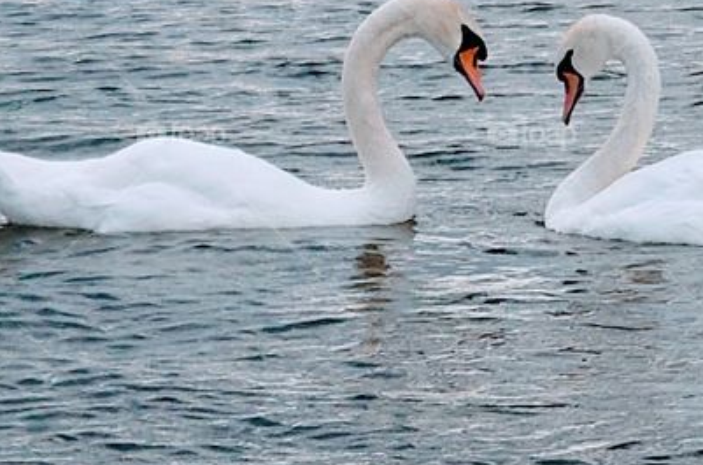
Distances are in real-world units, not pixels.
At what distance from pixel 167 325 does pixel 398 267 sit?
1708 millimetres

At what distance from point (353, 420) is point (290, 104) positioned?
6705 millimetres

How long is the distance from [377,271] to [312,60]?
5.45m

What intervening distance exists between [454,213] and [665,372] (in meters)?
3.37

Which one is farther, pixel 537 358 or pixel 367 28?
pixel 367 28

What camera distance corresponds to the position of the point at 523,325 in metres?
14.0

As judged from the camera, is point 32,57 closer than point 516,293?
No

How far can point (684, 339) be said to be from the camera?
13.6 meters

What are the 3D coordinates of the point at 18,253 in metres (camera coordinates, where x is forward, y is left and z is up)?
(15.48, 1.88, -0.12)

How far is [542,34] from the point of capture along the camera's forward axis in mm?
21185

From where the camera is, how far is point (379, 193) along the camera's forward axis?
52.6 ft

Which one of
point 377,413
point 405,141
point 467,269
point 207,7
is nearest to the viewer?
point 377,413

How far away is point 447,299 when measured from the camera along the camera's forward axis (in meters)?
14.6

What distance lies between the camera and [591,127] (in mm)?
18676

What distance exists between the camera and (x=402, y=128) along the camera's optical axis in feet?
60.7

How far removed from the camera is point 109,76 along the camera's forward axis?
1984cm

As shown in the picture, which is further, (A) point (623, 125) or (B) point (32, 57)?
(B) point (32, 57)

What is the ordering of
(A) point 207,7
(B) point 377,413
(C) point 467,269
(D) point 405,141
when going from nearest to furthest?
1. (B) point 377,413
2. (C) point 467,269
3. (D) point 405,141
4. (A) point 207,7

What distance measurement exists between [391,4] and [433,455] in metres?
4.88

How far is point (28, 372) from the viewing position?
526 inches

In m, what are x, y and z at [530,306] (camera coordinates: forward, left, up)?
(14.36, -0.95, -0.39)

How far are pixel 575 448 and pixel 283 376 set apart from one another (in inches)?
69.7

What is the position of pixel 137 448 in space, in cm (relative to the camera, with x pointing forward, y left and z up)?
(1221, 95, -96)
